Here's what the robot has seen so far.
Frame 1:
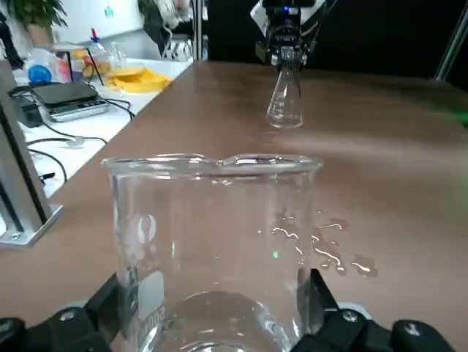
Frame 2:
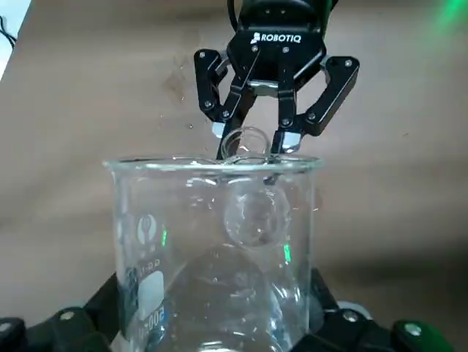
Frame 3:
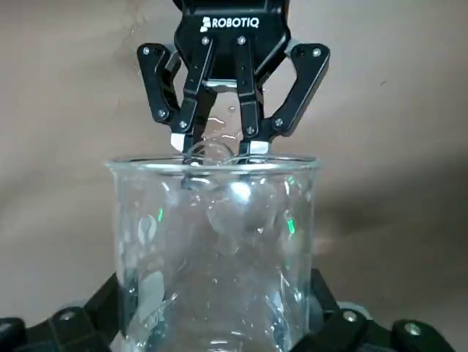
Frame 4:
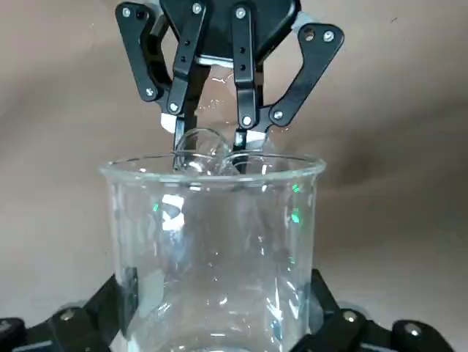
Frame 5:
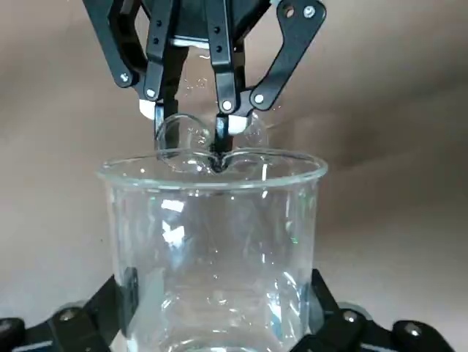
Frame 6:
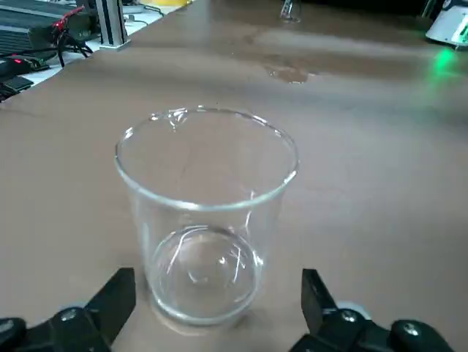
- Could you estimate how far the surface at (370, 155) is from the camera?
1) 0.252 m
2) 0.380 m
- 2
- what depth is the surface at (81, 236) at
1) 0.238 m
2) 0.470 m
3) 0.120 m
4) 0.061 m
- 1
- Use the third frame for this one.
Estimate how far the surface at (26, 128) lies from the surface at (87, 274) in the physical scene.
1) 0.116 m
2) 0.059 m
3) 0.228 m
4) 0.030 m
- 3
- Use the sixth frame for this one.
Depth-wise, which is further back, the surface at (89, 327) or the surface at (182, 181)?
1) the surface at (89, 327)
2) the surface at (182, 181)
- 2
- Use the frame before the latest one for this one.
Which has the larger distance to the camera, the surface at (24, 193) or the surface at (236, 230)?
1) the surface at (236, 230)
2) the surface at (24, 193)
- 2
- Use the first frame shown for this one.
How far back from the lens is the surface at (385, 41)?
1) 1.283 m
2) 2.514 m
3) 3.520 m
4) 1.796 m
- 1
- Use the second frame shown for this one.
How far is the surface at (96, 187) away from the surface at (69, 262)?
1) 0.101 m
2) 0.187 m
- 1
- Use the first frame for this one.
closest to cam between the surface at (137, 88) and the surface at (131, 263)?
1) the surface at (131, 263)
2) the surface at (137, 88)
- 1
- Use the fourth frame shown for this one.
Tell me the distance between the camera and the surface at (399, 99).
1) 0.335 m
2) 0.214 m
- 1
